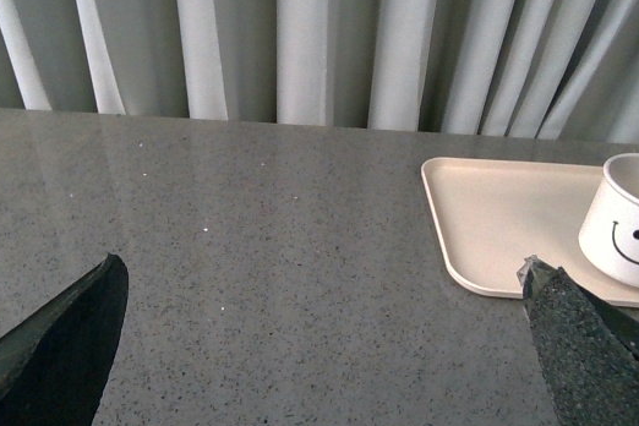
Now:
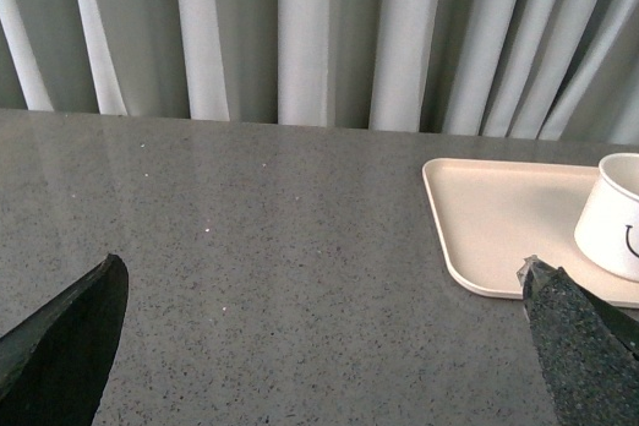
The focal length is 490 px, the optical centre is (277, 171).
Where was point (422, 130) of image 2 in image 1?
[421, 129]
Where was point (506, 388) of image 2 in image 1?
[505, 388]
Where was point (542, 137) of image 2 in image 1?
[541, 136]
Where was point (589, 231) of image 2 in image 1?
[588, 231]
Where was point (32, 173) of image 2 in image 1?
[30, 172]
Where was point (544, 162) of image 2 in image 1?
[542, 161]
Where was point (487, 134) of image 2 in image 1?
[486, 133]
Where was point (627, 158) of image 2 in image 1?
[631, 158]
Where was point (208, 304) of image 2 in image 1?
[207, 304]
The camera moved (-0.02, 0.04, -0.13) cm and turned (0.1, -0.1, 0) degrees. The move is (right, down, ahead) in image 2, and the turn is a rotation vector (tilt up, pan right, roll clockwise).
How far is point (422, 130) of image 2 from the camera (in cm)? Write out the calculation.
In image 1: (421, 129)
Lens distortion: small
Without the rotation = (421, 129) rotated by (-0.1, 0.1, 0) degrees = (422, 130)
Shift in x = 422 − 422 = 0 px, too small to triangulate
Estimated depth ≈ 73.0 cm
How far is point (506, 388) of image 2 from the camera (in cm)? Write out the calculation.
In image 1: (505, 388)
Lens distortion: small
Without the rotation = (505, 388) rotated by (-0.1, 0.1, 0) degrees = (506, 389)
Shift in y = 389 − 388 = 1 px, too small to triangulate
Estimated depth ≈ 34.6 cm
